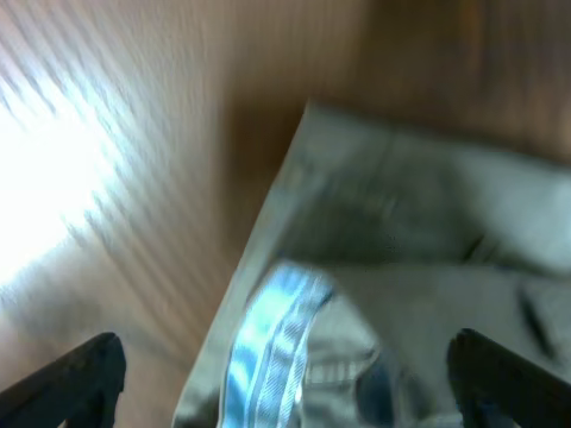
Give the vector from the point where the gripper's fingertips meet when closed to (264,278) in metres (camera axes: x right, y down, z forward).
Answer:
(-0.009, -0.003, 0.089)

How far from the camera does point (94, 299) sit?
0.17m

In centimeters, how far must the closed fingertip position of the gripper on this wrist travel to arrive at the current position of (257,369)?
11.2

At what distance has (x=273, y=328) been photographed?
0.629 ft

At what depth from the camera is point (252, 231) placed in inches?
6.91

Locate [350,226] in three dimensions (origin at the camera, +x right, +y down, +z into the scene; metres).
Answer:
(0.031, 0.006, 0.185)

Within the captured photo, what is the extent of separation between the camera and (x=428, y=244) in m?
0.20

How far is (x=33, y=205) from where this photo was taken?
0.15 metres

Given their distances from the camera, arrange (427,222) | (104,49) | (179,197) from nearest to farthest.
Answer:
(104,49) → (179,197) → (427,222)

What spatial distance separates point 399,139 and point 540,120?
72mm

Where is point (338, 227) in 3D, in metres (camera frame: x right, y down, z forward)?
(0.025, 0.007, 0.184)

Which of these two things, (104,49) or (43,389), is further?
(104,49)

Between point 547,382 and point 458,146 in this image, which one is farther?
point 458,146

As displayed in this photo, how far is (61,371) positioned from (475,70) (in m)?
0.18

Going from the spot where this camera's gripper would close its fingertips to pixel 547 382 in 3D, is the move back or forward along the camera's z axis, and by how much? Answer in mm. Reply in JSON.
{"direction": "back", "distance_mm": 27}

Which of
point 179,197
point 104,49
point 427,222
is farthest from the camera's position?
point 427,222

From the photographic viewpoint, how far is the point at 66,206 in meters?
0.16

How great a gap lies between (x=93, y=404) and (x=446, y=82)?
171 millimetres

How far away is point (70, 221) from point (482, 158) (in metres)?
0.19

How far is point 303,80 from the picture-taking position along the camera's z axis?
0.16m

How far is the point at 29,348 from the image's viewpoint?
0.18m

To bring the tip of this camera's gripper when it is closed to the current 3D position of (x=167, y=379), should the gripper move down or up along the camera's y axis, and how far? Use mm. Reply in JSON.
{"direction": "down", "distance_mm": 51}

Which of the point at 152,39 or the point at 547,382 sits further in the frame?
the point at 152,39

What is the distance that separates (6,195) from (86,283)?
1.88 inches

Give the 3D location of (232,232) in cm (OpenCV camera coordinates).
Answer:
(-2.4, 0.8, 17.4)

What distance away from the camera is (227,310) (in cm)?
18.8

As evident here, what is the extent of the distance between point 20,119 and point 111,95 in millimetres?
34
